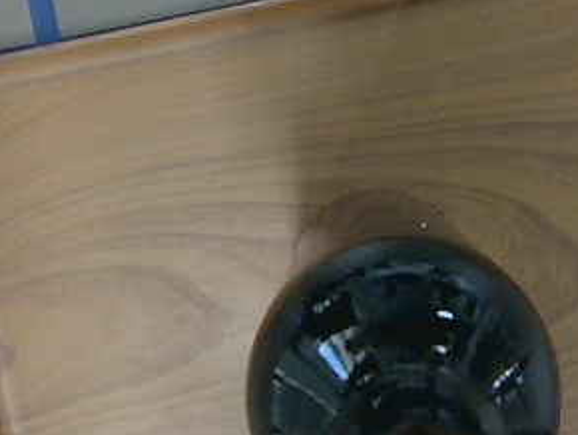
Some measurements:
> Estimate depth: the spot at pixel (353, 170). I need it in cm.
36.6 cm
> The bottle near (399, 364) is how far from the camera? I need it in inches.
7.4 in
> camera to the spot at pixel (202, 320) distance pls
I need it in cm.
37.6 cm
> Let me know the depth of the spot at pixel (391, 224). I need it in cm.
24.6 cm
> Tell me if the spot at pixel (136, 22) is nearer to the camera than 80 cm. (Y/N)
Y
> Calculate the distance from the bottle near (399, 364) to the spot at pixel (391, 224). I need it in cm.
6.5 cm
